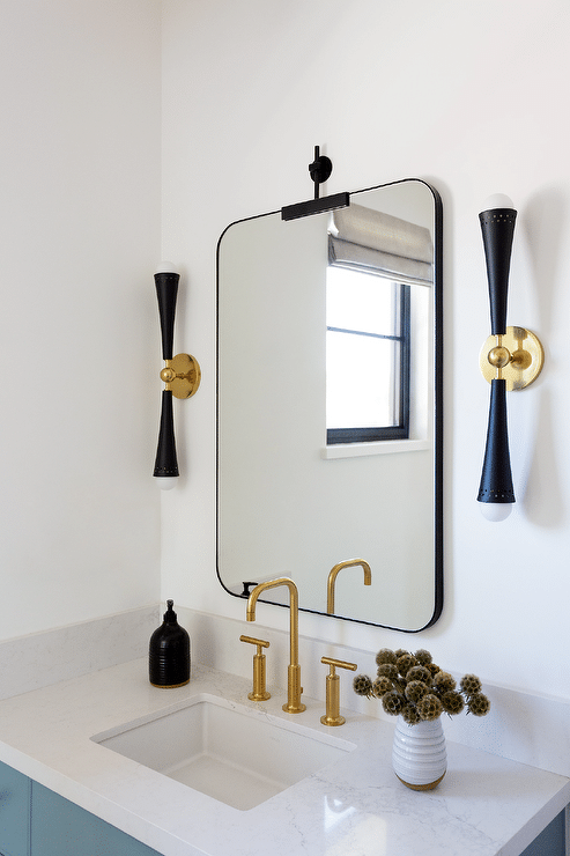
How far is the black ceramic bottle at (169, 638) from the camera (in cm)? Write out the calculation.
Edges: (170, 599), (170, 688)
Physical span ≈ 19.6 cm
Span in the image = 688 − 599 = 89 px
Focal length ≈ 710 px
Distance = focal length × physical span ÷ span in the image = 710 × 19.6 ÷ 89 = 156.4 cm
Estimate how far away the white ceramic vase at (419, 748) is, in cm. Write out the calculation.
Edges: (419, 721), (419, 790)
Physical span ≈ 10.8 cm
Span in the image = 790 − 721 = 69 px
Distance = focal length × physical span ÷ span in the image = 710 × 10.8 ÷ 69 = 111.1 cm
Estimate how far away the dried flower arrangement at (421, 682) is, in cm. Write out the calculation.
Edges: (375, 656), (486, 713)
Physical span ≈ 19.7 cm
Span in the image = √((486 − 375)² + (713 − 656)²) = 125 px
Distance = focal length × physical span ÷ span in the image = 710 × 19.7 ÷ 125 = 111.9 cm
